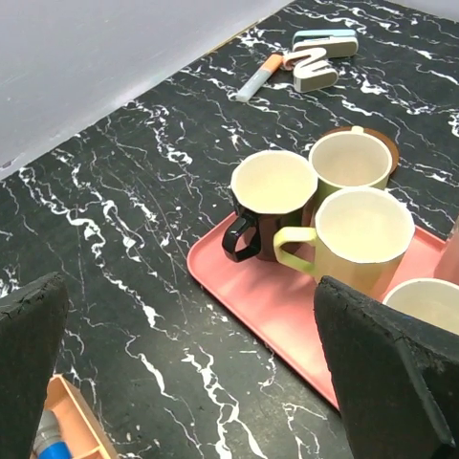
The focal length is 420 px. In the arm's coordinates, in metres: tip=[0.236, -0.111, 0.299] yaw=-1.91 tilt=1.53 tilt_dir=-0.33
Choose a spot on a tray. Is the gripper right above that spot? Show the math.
Tray: pixel (264, 291)
Spot straight below the gripper: (235, 440)
Offset right in the image ~ 0.041 m
Offset up in the image ~ 0.151 m
Image right, in the arm's axes = (cos(yaw), sin(yaw)) = (cos(-1.91), sin(-1.91)) = (-0.333, -0.943)
Image up, in the arm's axes = (-sin(yaw), cos(yaw)) = (0.943, -0.333)
Move = offset right * image right + offset up * image up = 0.041 * (-0.333, -0.943) + 0.151 * (0.943, -0.333) = (0.129, -0.089) m
Target = tip + move = (0.236, -0.111) + (0.129, -0.089) = (0.365, -0.200) m
Length of the move = sqrt(0.129**2 + (-0.089)**2) = 0.157 m
Lined up (within 0.02 m)? 0.157 >= 0.02, so no
